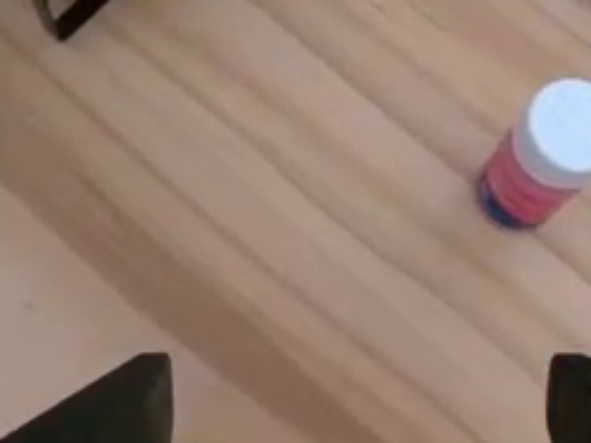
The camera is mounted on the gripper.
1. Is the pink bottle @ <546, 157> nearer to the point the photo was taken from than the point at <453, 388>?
yes
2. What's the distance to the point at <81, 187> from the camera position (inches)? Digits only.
14.6
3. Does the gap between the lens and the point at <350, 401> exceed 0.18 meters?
yes
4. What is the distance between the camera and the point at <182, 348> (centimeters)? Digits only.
35.2
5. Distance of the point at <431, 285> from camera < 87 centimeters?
yes
